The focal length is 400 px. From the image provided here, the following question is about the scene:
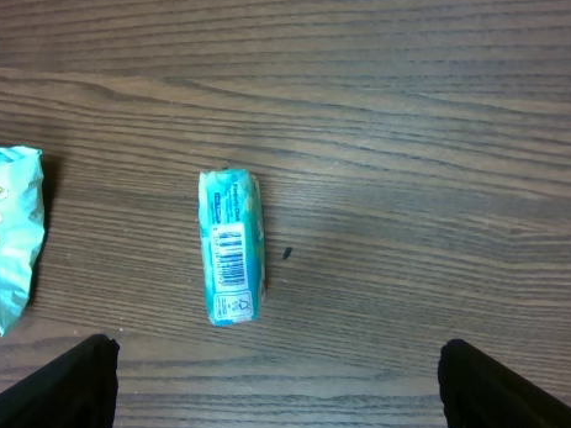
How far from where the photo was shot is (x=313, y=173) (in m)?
0.238

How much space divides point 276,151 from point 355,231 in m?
0.067

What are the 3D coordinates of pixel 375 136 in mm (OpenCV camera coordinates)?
(52, -45, 232)

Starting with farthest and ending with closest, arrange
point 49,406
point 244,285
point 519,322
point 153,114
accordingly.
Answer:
point 153,114
point 519,322
point 244,285
point 49,406

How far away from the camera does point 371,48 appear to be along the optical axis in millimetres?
232

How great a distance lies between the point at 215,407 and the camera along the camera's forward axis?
24.8 centimetres

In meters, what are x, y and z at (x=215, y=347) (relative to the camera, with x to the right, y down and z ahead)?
(-0.043, 0.082, 0.248)

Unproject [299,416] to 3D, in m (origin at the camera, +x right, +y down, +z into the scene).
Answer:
(0.008, 0.122, 0.241)

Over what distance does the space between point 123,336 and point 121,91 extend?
0.156 metres

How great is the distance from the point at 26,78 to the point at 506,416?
12.31 inches

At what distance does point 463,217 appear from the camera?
22.6 cm

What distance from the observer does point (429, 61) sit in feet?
0.746

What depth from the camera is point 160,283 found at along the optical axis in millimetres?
252

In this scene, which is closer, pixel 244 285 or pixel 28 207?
pixel 244 285

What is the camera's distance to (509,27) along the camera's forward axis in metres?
0.221

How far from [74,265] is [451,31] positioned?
27.3 cm

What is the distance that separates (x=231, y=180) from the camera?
0.193 m

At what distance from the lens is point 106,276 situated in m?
0.258

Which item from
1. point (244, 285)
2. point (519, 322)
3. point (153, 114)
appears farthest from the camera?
point (153, 114)

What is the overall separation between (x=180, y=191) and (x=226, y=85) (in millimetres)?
71

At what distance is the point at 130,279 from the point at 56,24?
0.571ft

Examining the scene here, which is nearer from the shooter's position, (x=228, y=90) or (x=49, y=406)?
(x=49, y=406)

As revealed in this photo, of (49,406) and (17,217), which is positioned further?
(17,217)
